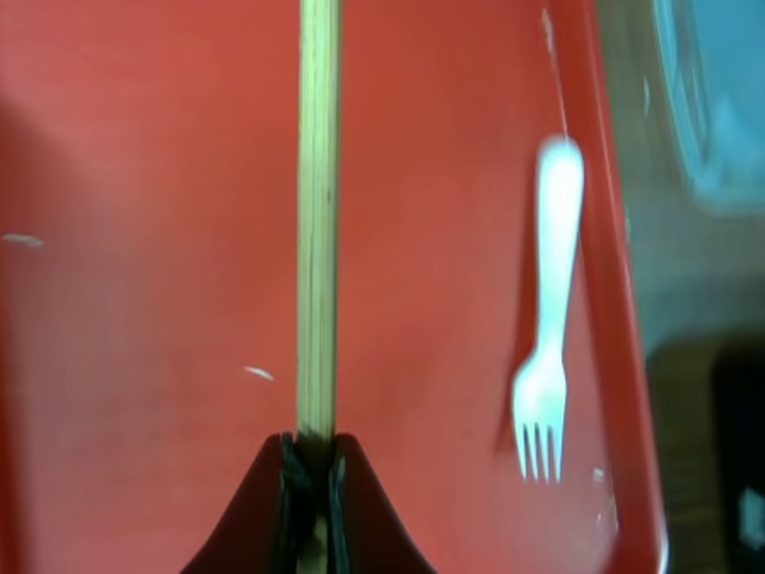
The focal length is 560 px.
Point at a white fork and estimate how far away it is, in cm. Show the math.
Location: (547, 301)
Opposite edges: (533, 478), (559, 137)
Apparent size = √((559 - 533)² + (478 - 137)²) = 342 px
Actual size ≈ 17.0 cm
Distance from the camera = focal length × actual size / apparent size = 560 × 17.0 / 342 = 27.8 cm
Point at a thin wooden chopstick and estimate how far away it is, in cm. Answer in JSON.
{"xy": [316, 181], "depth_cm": 9.8}
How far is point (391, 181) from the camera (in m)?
0.269
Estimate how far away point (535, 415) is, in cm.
26.6
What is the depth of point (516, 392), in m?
0.266
